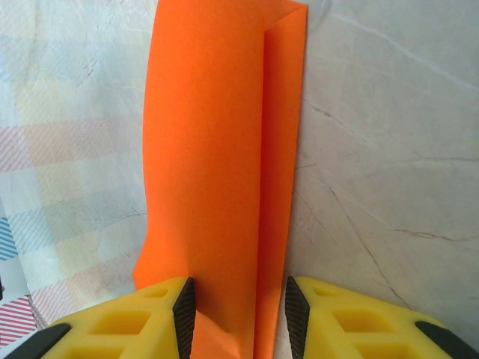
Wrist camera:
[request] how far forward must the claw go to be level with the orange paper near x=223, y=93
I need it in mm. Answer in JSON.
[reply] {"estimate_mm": 16}
